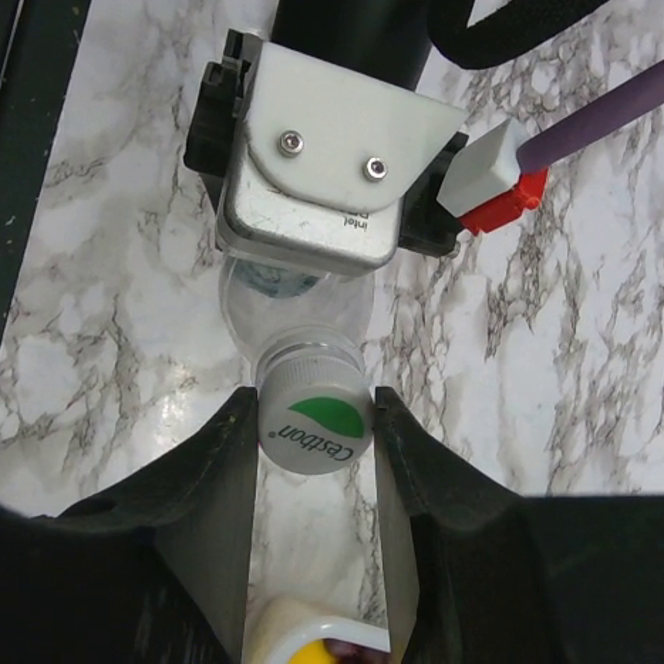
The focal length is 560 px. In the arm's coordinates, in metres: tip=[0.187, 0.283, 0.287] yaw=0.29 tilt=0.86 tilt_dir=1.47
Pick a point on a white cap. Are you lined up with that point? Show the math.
White cap: at (316, 408)
Going straight down, the gripper lands at: (317, 399)
Offset right in the image ≈ -0.002 m
Offset up in the image ≈ 0.000 m
Image right, in the arm's axes = (cos(yaw), sin(yaw)) = (cos(0.29), sin(0.29)) = (0.958, 0.286)
Image up, in the arm's axes = (-sin(yaw), cos(yaw)) = (-0.286, 0.958)
Move = offset right × image right + offset up × image up = -0.002 × (0.958, 0.286) + 0.000 × (-0.286, 0.958) = (-0.002, -0.001) m
Target = tip + move = (0.187, 0.283) + (-0.002, -0.001) = (0.185, 0.282) m
Length of the move = √((-0.002)² + (-0.001)²) = 0.002 m
Lined up (within 0.02 m)? 0.002 < 0.02, so yes
